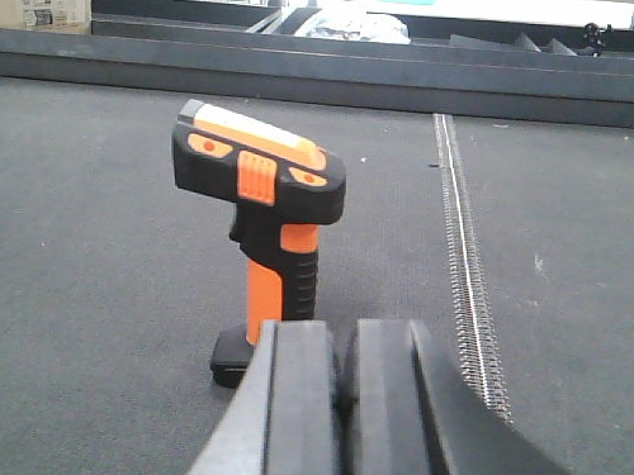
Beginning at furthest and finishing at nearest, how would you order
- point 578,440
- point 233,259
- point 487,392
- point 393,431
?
point 233,259, point 487,392, point 578,440, point 393,431

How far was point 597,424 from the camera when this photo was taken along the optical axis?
0.413 metres

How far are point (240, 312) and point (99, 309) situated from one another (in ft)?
0.353

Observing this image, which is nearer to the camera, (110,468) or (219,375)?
(110,468)

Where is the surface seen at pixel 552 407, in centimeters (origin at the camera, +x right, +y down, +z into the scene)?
(15.7, 11.3, 42.6)

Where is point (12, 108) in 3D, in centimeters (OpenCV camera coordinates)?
(-42.9, -18.3, 89.7)

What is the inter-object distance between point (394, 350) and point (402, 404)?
0.48 inches

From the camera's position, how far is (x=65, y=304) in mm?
505

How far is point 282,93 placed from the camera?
0.978 meters

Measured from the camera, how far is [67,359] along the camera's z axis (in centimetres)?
45.0

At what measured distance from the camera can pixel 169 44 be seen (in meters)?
0.963

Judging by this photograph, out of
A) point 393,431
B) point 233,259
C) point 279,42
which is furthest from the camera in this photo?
point 279,42

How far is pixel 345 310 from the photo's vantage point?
512 mm

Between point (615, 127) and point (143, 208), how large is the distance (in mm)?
703

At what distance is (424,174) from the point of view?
756 mm

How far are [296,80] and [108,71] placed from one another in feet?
0.983

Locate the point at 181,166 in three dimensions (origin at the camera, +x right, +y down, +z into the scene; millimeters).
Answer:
(-73, -39, 342)

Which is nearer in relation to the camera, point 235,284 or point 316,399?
point 316,399

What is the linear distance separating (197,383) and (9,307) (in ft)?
0.572

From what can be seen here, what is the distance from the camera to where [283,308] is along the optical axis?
412mm

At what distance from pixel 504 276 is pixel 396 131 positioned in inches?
14.77

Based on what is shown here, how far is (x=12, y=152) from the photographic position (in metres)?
0.763

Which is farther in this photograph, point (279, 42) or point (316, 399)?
point (279, 42)
